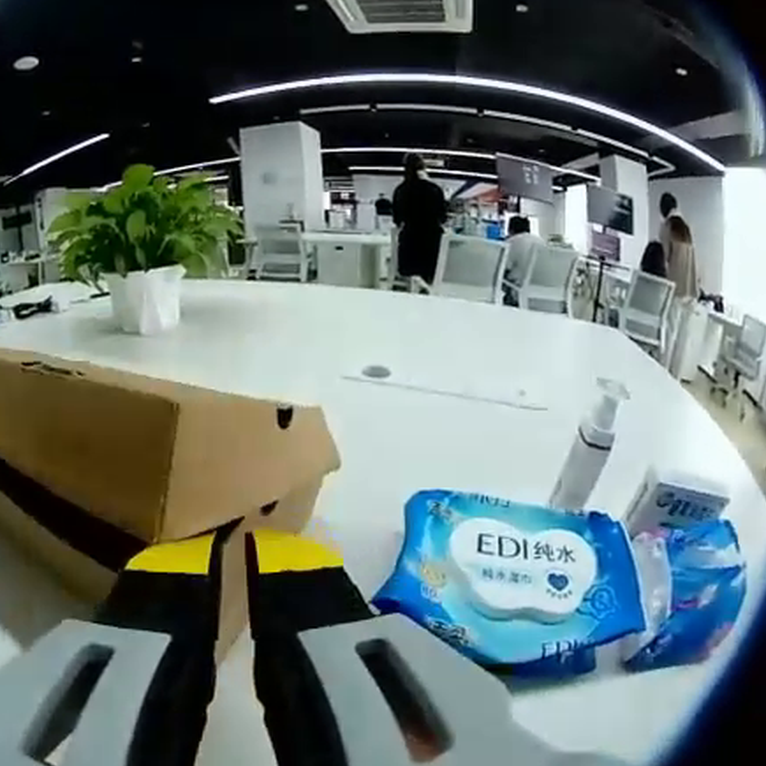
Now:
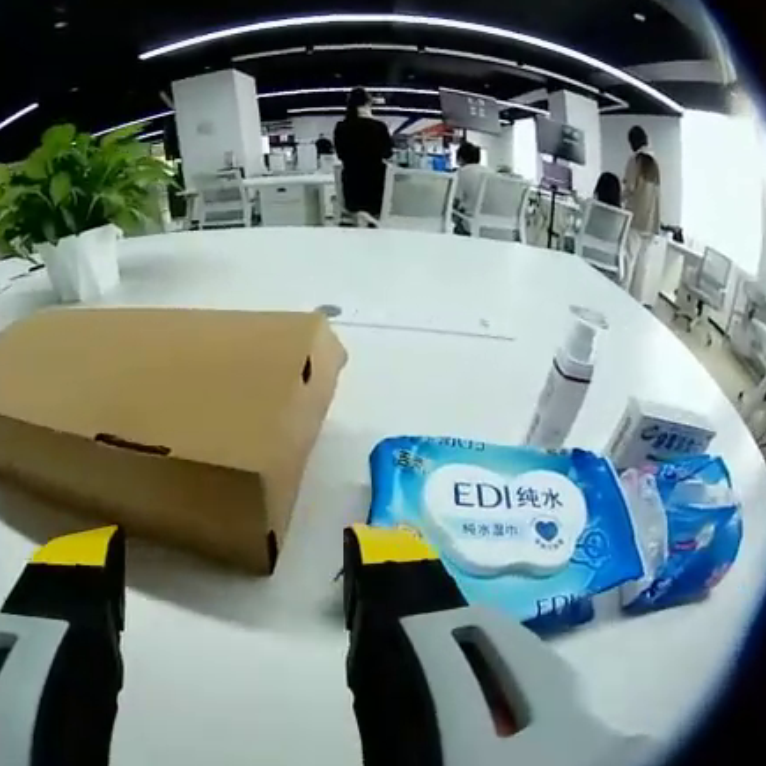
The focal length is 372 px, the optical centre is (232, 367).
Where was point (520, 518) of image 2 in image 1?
[534, 569]
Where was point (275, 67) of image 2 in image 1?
[340, 124]
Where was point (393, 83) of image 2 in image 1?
[452, 146]
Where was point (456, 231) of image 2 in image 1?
[505, 302]
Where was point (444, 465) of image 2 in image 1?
[471, 518]
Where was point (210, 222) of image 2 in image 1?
[267, 273]
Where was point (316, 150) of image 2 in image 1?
[375, 210]
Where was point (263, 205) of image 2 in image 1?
[320, 261]
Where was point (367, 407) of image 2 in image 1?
[406, 463]
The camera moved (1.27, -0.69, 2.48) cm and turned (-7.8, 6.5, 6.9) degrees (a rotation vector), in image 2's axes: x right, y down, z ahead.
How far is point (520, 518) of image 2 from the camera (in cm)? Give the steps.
Match in image 1: (534, 569)
Lens distortion: too large to triangulate
Depth by eye ~ 14.2 cm
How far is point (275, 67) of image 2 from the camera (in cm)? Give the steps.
Match in image 1: (340, 124)
Lens distortion: too large to triangulate
Depth by eye ~ 427.6 cm
